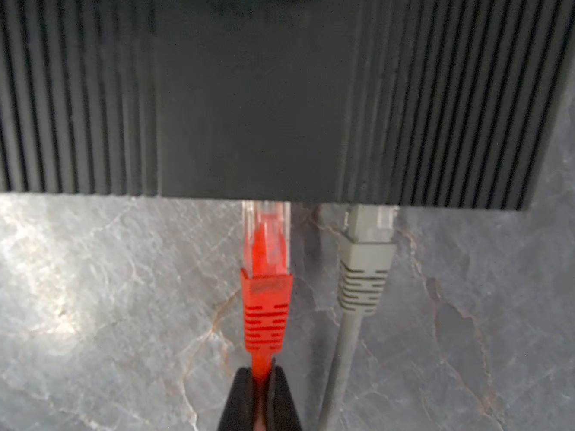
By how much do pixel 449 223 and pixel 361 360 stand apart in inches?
2.26

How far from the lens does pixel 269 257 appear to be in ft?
0.244

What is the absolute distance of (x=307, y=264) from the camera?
0.328 ft

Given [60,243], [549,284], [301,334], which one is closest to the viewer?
[60,243]

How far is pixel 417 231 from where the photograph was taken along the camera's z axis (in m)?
0.107

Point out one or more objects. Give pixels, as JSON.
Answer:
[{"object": "seated grey plug", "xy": [366, 256]}]

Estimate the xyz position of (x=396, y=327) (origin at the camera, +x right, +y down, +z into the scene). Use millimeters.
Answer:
(40, 40, 116)

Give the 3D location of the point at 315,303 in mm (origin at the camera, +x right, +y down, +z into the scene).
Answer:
(9, 29, 105)

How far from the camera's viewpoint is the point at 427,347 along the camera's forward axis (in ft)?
0.399

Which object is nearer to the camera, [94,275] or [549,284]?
[94,275]

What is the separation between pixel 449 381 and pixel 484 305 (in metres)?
0.034

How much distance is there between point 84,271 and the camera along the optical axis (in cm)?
8.3

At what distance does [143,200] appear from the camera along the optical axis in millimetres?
82

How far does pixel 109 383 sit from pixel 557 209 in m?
0.170

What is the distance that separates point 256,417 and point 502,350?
0.373 ft

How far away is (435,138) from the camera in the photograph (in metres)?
0.068

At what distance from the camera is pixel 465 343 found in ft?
0.412

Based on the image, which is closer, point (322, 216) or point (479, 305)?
point (322, 216)
